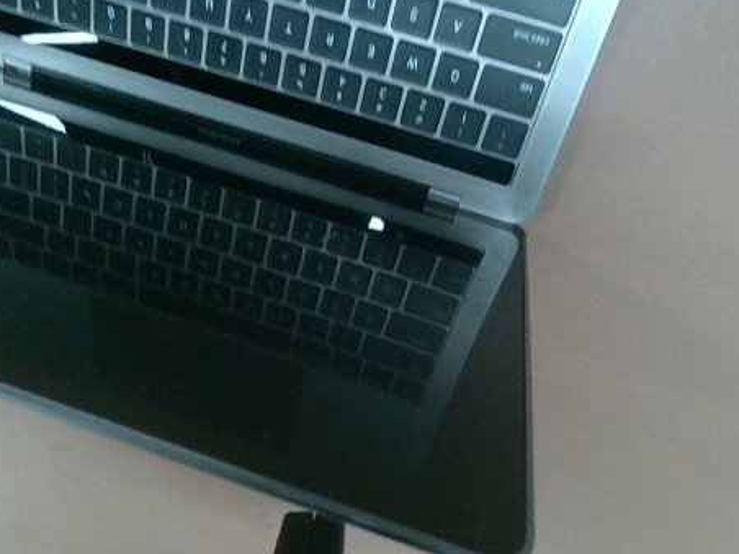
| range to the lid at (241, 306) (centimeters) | 17.9 |
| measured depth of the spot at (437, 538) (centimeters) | 11.8 |
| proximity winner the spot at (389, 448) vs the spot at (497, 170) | spot at (389, 448) |
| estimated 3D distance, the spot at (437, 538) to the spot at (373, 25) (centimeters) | 22.1 |
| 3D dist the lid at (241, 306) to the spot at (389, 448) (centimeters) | 6.5 |
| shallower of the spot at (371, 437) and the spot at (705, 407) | spot at (371, 437) |
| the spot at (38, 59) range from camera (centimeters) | 31.2 |
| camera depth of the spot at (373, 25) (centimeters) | 27.4 |
